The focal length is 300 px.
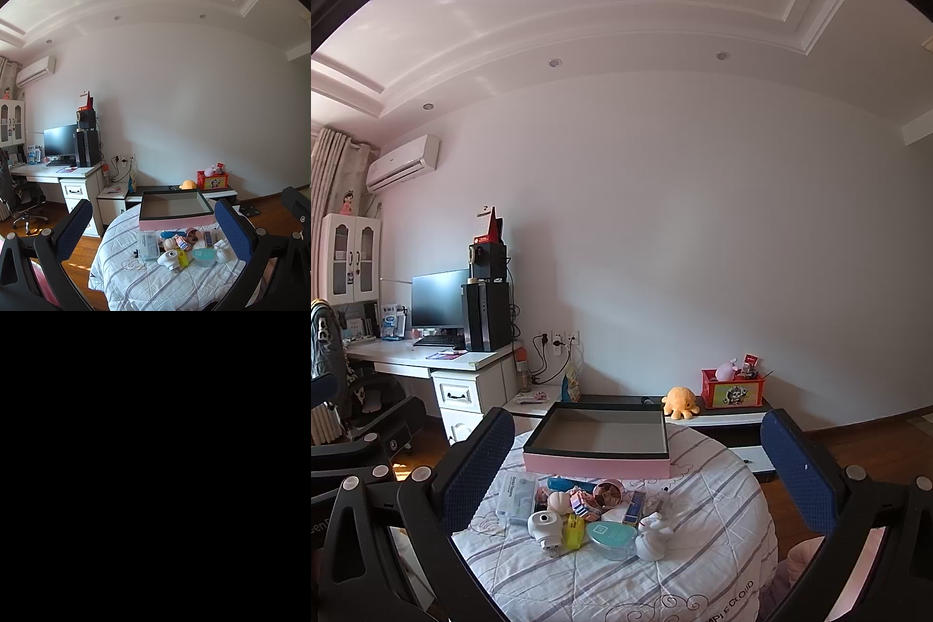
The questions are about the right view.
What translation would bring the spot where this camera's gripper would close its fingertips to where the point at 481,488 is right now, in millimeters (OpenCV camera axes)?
(-56, 15, -48)

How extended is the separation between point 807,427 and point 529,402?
1778 mm

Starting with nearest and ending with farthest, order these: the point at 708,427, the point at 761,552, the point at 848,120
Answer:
the point at 761,552
the point at 708,427
the point at 848,120

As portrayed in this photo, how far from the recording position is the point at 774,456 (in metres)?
0.09

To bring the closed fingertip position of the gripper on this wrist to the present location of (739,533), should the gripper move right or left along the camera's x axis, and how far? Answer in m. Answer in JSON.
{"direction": "right", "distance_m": 0.159}

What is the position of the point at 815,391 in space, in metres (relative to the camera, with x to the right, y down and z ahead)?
(1.261, 0.514, 1.582)

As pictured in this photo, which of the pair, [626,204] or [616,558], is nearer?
[616,558]

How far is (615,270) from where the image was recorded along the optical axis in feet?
5.45

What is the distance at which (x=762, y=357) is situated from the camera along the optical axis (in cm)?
160.8

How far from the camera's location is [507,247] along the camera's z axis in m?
1.71

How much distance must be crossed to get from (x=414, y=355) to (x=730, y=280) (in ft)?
6.06

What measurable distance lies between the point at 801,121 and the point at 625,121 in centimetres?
124.0

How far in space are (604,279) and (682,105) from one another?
4.162 feet

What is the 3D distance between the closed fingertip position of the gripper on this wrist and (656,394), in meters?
1.63

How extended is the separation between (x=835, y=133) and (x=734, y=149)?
90.9cm

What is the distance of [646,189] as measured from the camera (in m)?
1.62

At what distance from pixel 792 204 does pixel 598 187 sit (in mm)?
1199

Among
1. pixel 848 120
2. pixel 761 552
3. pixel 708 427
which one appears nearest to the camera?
pixel 761 552

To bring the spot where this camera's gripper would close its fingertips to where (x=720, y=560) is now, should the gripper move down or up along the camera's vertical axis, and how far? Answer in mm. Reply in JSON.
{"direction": "down", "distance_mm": 279}

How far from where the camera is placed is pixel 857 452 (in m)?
1.30

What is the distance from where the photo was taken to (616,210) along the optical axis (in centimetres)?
164.1

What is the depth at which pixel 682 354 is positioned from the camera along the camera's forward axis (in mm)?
1654

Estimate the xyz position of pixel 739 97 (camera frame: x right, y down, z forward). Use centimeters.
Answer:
(76.9, -147.0, 150.5)

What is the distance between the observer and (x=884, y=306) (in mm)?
1488

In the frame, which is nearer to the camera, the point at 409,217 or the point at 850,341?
the point at 850,341

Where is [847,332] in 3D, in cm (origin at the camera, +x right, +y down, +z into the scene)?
(149.3, 12.2, 153.5)

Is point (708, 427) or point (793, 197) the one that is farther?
point (793, 197)
